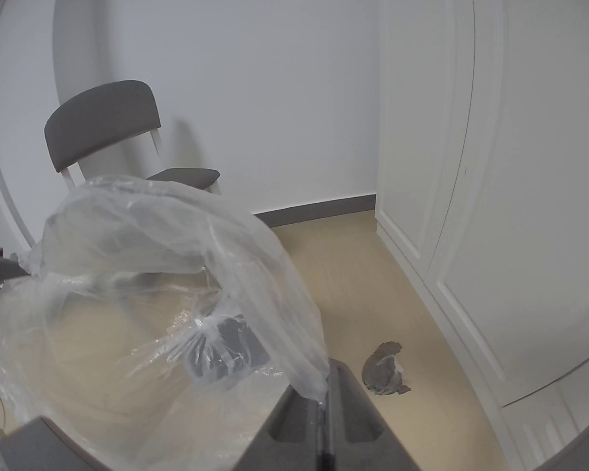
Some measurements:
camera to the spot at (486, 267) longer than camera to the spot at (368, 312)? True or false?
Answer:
false
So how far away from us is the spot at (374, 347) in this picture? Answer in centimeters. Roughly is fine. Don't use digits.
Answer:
forty-eight centimetres
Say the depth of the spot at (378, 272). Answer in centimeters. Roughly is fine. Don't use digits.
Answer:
seventy-one centimetres
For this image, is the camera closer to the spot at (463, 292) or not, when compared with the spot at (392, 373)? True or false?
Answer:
false
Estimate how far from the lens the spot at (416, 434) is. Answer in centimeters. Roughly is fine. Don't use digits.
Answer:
twenty-eight centimetres
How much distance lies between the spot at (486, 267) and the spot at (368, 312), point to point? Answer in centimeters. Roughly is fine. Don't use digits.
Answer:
thirty-seven centimetres
